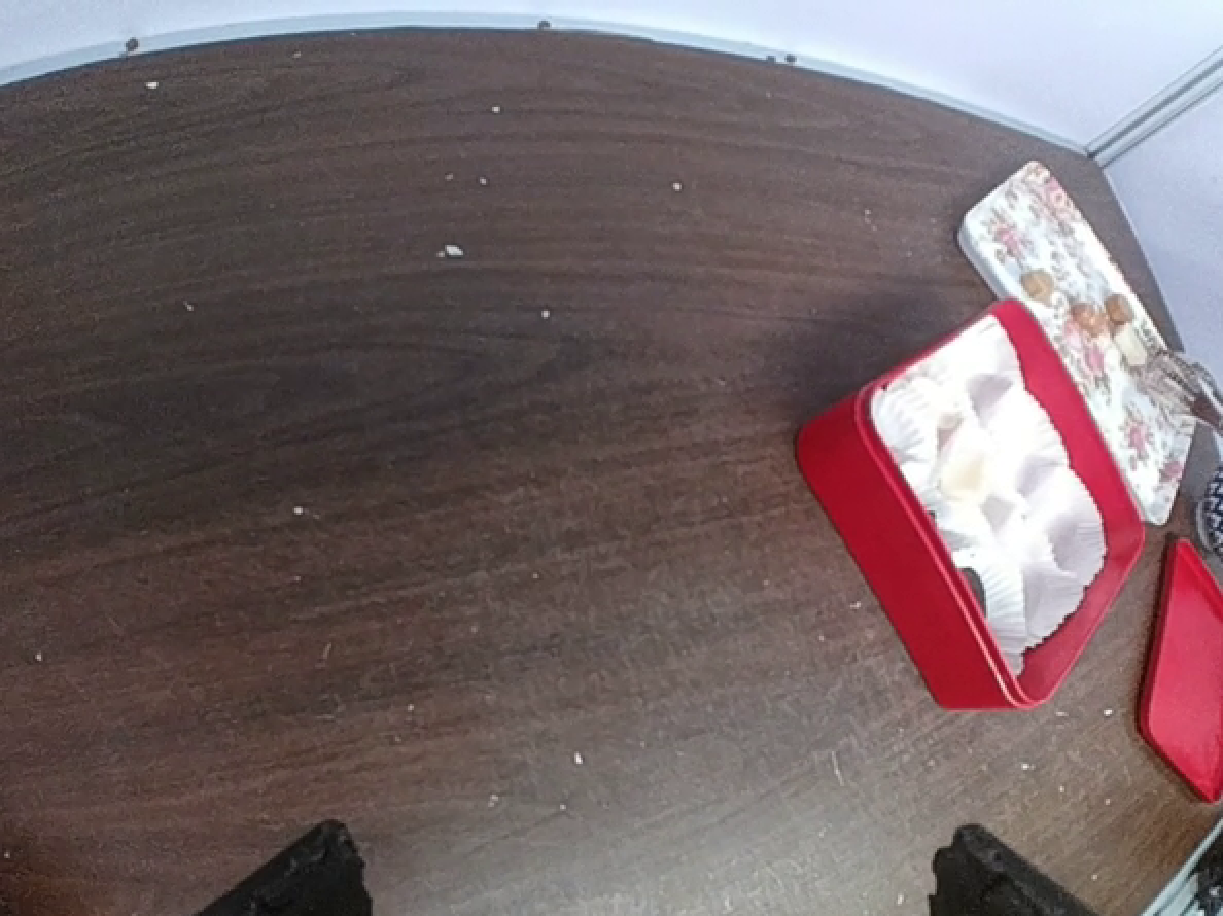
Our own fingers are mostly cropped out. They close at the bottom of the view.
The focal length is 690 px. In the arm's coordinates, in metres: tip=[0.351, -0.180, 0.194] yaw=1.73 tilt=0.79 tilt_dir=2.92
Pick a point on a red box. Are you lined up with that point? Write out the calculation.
Red box: at (857, 482)
Going straight down, the gripper lands at: (485, 773)
Error right in the image ≈ 0.159 m
Error up in the image ≈ 0.131 m
Image right, in the arm's axes = (cos(yaw), sin(yaw)) = (cos(1.73), sin(1.73)) = (-0.159, 0.987)
Image up, in the arm's axes = (-sin(yaw), cos(yaw)) = (-0.987, -0.159)
Move = error right × image right + error up × image up = 0.159 × (-0.159, 0.987) + 0.131 × (-0.987, -0.159) = (-0.155, 0.136) m
Goal = tip + move = (0.351, -0.180) + (-0.155, 0.136) = (0.196, -0.044) m
Distance to move = √((-0.155)² + 0.136²) = 0.206 m
Lined up (within 0.02 m)? 0.206 ≥ 0.02, so no
